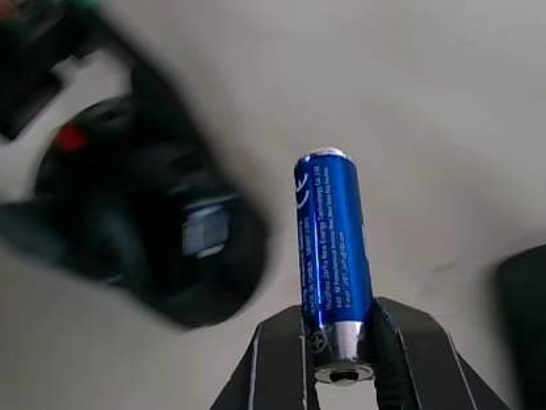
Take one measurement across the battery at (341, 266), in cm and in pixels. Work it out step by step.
Real span ~ 1.4 cm
Opposite edges: (299, 268), (367, 265)
Apparent span = sqrt((367 - 299)**2 + (268 - 265)**2) = 68 px
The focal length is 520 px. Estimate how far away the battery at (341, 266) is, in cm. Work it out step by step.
Distance from the camera = focal length * real span / apparent span = 520 * 1.4 / 68 = 10.7 cm
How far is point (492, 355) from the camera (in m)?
0.169
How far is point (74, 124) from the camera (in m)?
0.192
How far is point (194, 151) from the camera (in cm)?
18.8
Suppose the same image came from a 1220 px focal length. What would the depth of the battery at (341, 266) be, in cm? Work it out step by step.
Distance from the camera = focal length * real span / apparent span = 1220 * 1.4 / 68 = 25.1 cm
